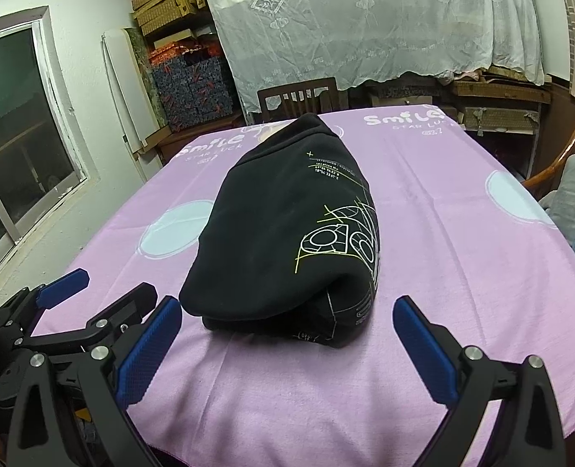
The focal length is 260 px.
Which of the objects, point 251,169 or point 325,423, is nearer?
point 325,423

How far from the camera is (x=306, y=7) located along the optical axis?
0.861 m

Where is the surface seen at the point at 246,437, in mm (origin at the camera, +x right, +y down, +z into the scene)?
(-31, 159, 151)

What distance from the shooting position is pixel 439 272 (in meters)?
0.241

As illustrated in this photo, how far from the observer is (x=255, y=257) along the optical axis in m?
0.199

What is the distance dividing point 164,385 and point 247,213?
19.0 cm

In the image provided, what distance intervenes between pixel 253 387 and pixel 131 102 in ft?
5.448

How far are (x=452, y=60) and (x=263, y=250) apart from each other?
138.7cm

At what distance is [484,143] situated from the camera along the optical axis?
1.093 meters

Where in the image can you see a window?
[9, 137]

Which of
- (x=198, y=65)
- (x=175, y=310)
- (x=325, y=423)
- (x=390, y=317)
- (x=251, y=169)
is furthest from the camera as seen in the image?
(x=198, y=65)

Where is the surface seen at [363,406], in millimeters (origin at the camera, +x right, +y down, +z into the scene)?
(57, 133, 158)

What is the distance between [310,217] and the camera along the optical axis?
0.683 feet

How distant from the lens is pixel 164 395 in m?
0.187

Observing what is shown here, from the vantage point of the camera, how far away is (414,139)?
51.5 centimetres

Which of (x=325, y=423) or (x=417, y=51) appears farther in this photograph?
(x=417, y=51)

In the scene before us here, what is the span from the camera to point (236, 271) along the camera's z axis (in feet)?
0.639

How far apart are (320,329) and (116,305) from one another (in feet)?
0.493
